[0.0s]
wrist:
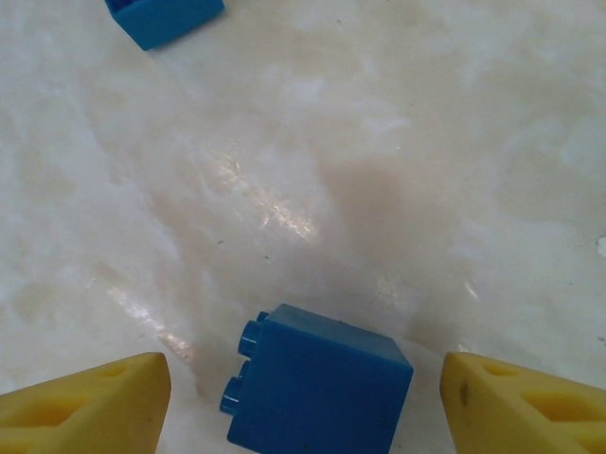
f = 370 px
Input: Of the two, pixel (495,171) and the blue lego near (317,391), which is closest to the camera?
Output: blue lego near (317,391)
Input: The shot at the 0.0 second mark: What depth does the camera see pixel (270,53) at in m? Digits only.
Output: 0.128
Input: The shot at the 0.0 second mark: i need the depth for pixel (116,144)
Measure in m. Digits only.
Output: 0.131
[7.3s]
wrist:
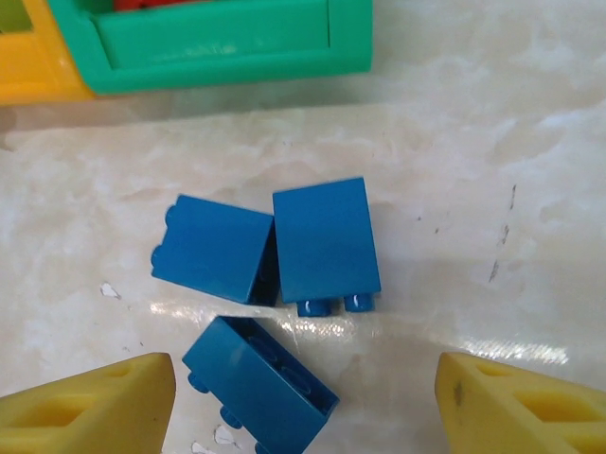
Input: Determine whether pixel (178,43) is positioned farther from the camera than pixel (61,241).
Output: No.
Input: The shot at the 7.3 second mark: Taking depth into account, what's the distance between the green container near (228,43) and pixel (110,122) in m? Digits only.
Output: 0.090
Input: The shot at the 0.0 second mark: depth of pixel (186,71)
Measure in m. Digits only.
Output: 0.130
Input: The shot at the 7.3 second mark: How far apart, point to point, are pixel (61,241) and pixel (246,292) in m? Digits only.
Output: 0.118
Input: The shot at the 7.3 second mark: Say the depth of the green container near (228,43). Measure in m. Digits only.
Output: 0.141
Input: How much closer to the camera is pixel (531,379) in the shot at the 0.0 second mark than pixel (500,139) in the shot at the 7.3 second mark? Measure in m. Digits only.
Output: 0.075
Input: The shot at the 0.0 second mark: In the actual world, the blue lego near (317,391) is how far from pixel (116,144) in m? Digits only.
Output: 0.107
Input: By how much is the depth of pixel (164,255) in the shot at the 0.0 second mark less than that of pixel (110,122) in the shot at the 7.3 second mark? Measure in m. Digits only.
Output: 0.066
